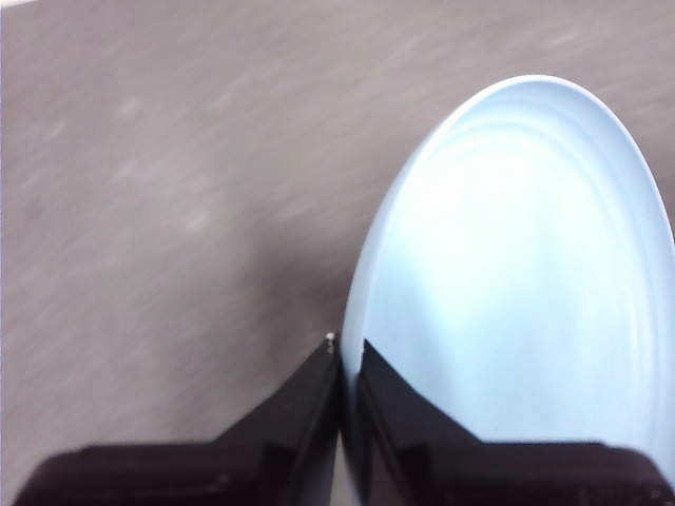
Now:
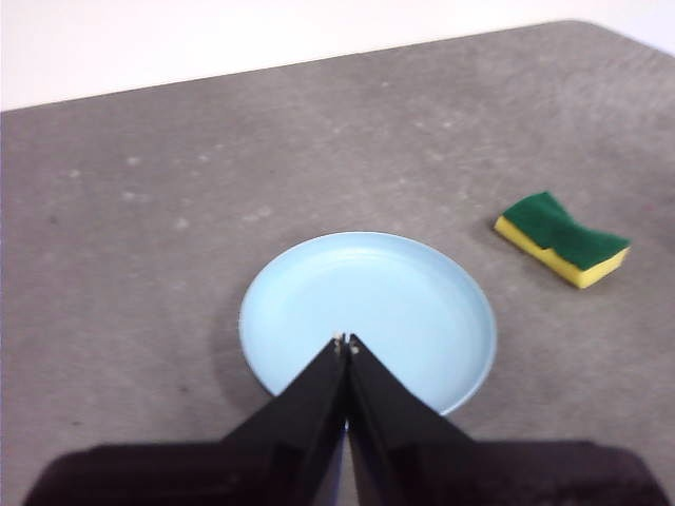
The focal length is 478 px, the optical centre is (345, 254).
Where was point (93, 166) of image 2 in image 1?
[78, 113]
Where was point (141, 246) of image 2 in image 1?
[146, 256]
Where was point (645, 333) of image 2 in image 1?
out of view
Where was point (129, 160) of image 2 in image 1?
[123, 104]
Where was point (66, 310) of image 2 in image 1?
[59, 361]
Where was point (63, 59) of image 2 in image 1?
out of view
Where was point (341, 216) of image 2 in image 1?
hidden
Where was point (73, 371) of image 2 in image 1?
hidden
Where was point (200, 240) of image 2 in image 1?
[220, 249]
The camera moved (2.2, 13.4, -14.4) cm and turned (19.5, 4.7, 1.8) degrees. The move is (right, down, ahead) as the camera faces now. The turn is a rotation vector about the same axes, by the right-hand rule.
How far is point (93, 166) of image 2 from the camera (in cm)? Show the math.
In image 1: (78, 113)
Lens distortion: small
With the camera's turn undone = (78, 113) rotated by (-19.5, -4.7, -1.8) degrees = (34, 286)
Shift in y = 286 - 166 = 120 px
Pixels from centre = 286 - 254 = 32 px
Depth = (focal length * move down - pixels from centre * move ahead) / shift = (478 * 13.4 - 32 * (-14.4)) / 120 = (6405.2 - (-460.8)) / 120 = 6866 / 120 = 57.2 cm
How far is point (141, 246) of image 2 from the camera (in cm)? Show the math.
In image 1: (146, 256)
Lens distortion: small
With the camera's turn undone = (146, 256) rotated by (-19.5, -4.7, -1.8) degrees = (86, 437)
Shift in y = 437 - 246 = 191 px
Pixels from centre = 437 - 254 = 183 px
Depth = (focal length * move down - pixels from centre * move ahead) / shift = (478 * 13.4 - 183 * (-14.4)) / 191 = (6405.2 - (-2635.2)) / 191 = 9040.4 / 191 = 47.3 cm
